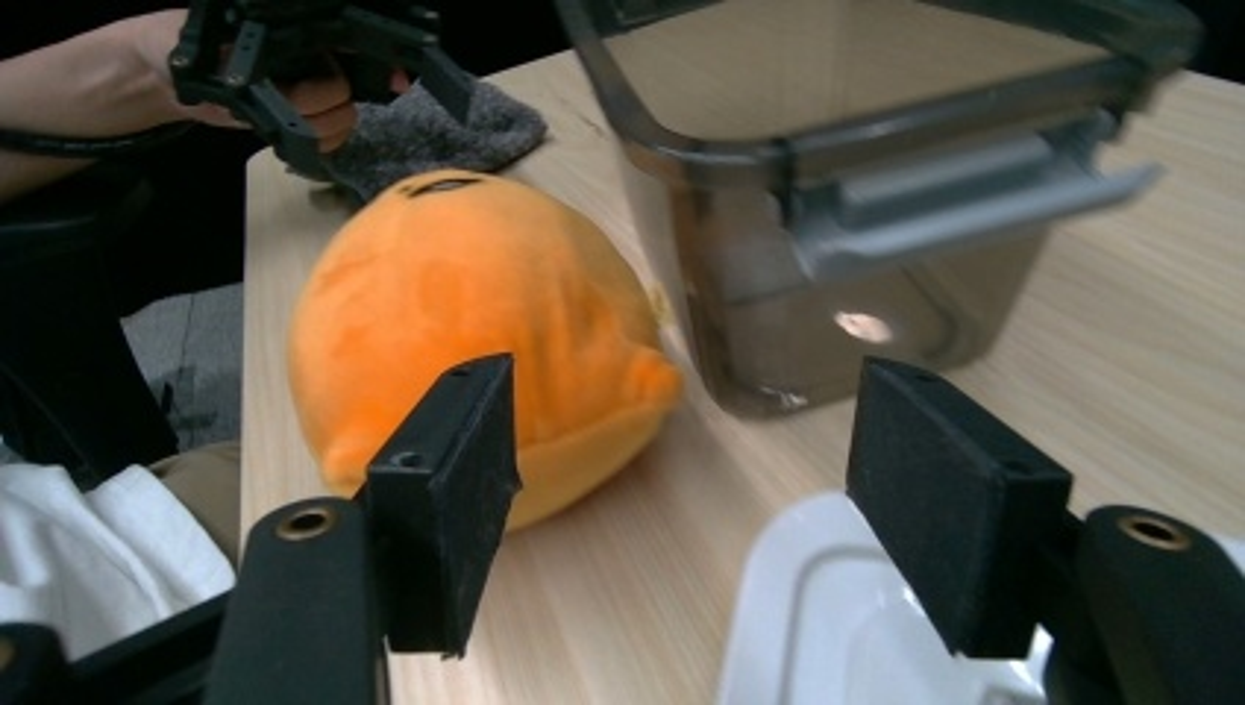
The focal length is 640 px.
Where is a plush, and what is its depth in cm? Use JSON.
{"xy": [468, 271], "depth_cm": 18.7}
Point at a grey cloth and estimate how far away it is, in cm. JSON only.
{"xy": [409, 139], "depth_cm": 44.0}
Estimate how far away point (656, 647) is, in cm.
20.2
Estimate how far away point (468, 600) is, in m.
0.077
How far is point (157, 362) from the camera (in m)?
1.532
